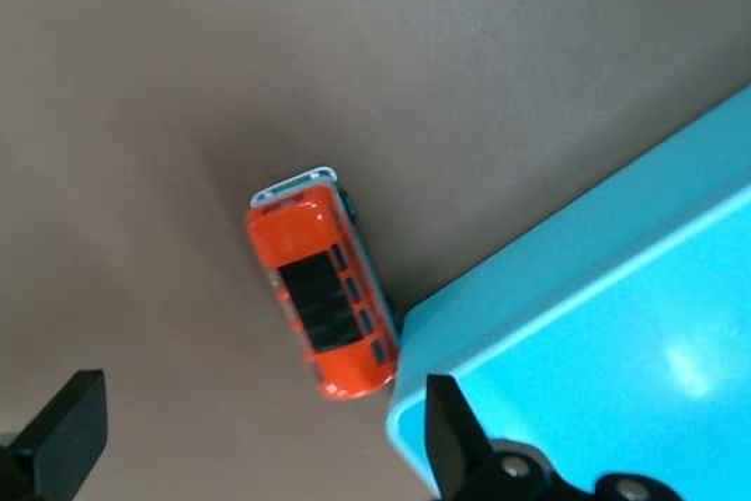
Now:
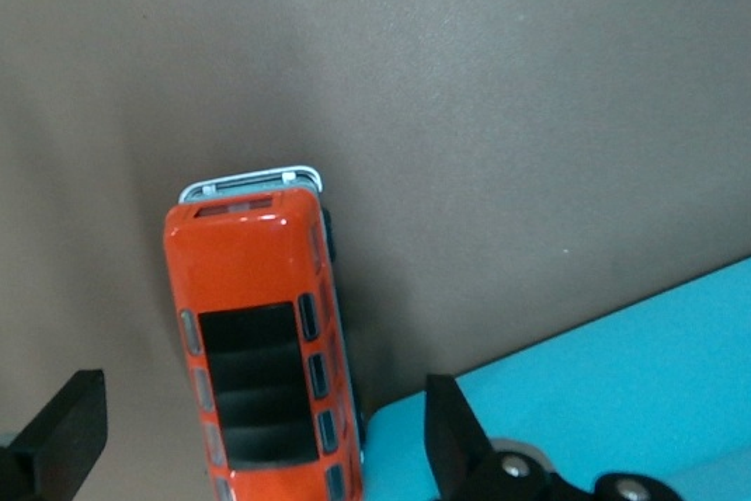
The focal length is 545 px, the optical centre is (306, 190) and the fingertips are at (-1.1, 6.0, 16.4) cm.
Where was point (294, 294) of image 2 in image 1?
[327, 245]
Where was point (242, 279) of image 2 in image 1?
[295, 243]
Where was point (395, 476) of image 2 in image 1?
[420, 347]
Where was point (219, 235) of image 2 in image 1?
[278, 221]
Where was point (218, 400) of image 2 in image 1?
[300, 314]
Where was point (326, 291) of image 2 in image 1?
[348, 240]
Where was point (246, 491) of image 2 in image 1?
[327, 365]
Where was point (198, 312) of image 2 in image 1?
[276, 267]
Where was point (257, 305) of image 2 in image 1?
[307, 256]
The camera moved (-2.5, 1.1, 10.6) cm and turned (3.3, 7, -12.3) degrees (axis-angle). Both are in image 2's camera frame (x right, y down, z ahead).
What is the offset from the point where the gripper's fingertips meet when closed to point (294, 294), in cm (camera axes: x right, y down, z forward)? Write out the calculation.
Match in image 1: (327, 245)
Lens distortion: small
Without the rotation = (327, 245) rotated by (-3.3, -7, 12.3) degrees = (245, 273)
Disparity in x = 245 - 294 = -49 px
Pixels from centre = 245 - 306 = -61 px
Depth = (focal length * move right - pixels from centre * move ahead) / disparity = (545 * (-2.5) - (-61) * 10.6) / (-49) = (-1362.5 - (-646.6)) / (-49) = -715.9 / (-49) = 14.6 cm
Right of the camera = (x - centre x) * depth / focal length = (294 - 306) * 14.6 / 545 = -0.3 cm
Down from the camera = (y - centre y) * depth / focal length = (294 - 190) * 14.6 / 545 = 2.8 cm
Offset = (right, down, depth) - fingertips = (-0.3, 2.8, 14.6) - (-1.1, 6.0, 16.4) = (0.8, -3.2, -1.8) cm
Between the fingers? no
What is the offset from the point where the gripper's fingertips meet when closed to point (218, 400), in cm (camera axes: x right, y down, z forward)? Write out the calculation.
Match in image 1: (300, 314)
Lens distortion: small
Without the rotation = (300, 314) rotated by (-3.3, -7, 12.3) degrees = (202, 337)
Disparity in y = 337 - 400 = -63 px
Pixels from centre = 337 - 190 = 147 px
Depth = (focal length * move down - pixels from centre * move ahead) / disparity = (545 * 1.1 - 147 * 10.6) / (-63) = (599.5 - 1558.2) / (-63) = -958.7 / (-63) = 15.2 cm
Right of the camera = (x - centre x) * depth / focal length = (218 - 306) * 15.2 / 545 = -2.5 cm
Down from the camera = (y - centre y) * depth / focal length = (400 - 190) * 15.2 / 545 = 5.9 cm
Offset = (right, down, depth) - fingertips = (-2.5, 5.9, 15.2) - (-1.1, 6.0, 16.4) = (-1.4, -0.1, -1.2) cm
Between the fingers? yes
